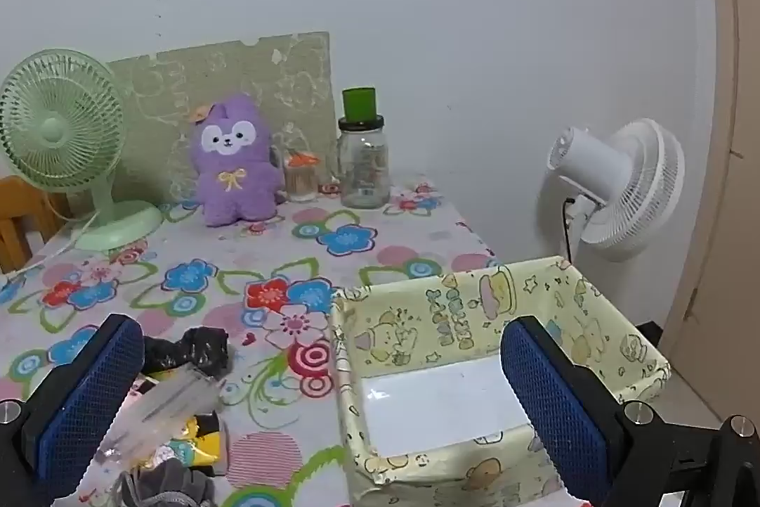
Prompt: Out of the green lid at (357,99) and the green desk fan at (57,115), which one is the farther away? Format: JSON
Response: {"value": "green lid"}

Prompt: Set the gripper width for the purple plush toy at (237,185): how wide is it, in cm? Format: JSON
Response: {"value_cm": 13}

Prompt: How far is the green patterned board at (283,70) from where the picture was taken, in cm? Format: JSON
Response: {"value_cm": 75}

